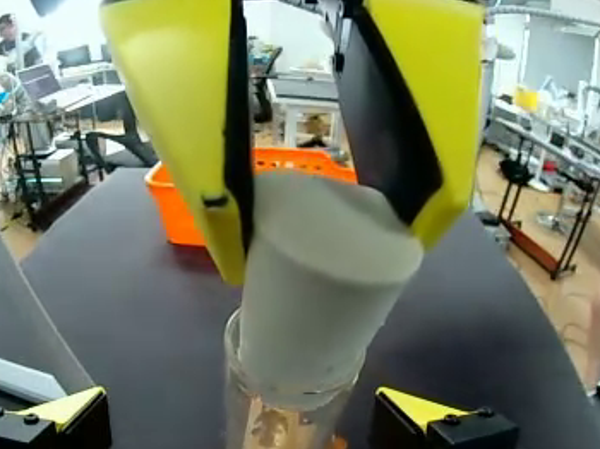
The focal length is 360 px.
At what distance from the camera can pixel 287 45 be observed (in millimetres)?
4561

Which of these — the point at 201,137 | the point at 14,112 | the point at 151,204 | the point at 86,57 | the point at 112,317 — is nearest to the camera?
the point at 201,137

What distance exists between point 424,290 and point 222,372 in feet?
0.838

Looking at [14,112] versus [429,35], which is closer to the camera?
[429,35]

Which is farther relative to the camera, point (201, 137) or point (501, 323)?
point (501, 323)

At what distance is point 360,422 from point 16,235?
7.501 ft

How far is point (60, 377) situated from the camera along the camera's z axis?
189mm

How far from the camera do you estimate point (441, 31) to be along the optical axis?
7.8 cm

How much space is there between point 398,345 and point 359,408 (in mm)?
87

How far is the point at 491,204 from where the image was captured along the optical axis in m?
2.836

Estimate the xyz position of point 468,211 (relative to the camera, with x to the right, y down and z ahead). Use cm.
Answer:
(32.2, -3.0, 64.1)

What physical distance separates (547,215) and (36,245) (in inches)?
146.66

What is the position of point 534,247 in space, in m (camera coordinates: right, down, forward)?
(1.593, 0.108, 2.091)

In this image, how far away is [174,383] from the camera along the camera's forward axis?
0.869ft

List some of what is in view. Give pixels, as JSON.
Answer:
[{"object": "pale grey stopper", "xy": [318, 288]}]

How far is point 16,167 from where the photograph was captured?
161.7 centimetres

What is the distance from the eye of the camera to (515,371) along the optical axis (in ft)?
1.015

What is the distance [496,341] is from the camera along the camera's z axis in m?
0.346
